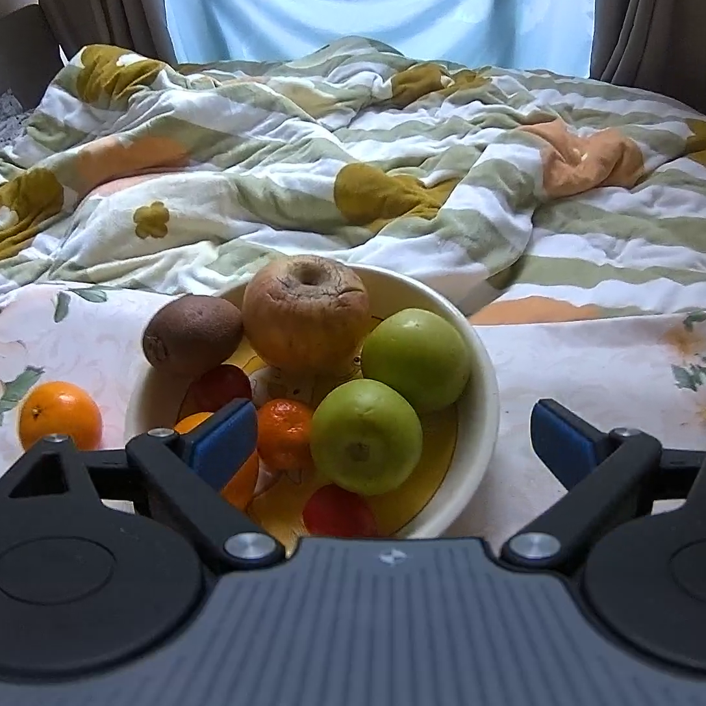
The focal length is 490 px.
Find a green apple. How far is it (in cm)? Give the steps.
Position in the image: (367, 435)
Edge pixels: (318, 406), (413, 469)
Span in pixels = √((413 - 318)² + (469 - 406)²) = 114 px
Actual span ≈ 5.0 cm
Distance = focal length · actual span / span in pixels = 490 · 5.0 / 114 = 21.5 cm
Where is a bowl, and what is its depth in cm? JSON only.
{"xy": [465, 429], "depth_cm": 23.8}
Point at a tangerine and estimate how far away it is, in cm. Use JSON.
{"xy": [57, 406], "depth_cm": 22.5}
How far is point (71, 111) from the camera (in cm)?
88.0
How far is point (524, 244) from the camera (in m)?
0.631
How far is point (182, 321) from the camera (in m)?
0.233
